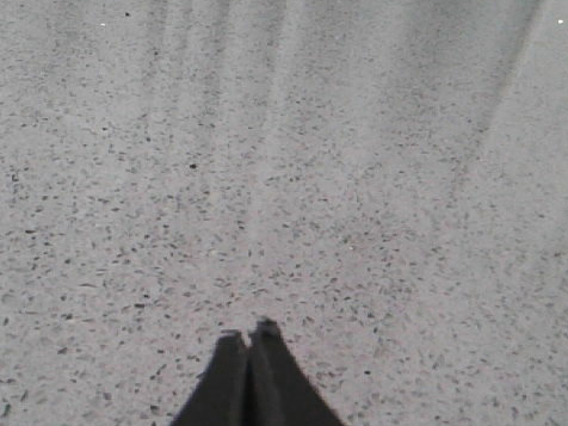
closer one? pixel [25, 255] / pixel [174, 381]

pixel [174, 381]

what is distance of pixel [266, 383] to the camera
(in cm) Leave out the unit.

9.1

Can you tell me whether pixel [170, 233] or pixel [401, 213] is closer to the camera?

pixel [170, 233]

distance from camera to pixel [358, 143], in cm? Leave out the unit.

28.5

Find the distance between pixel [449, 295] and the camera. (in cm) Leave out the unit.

20.8

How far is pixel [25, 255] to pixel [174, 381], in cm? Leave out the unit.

6.8

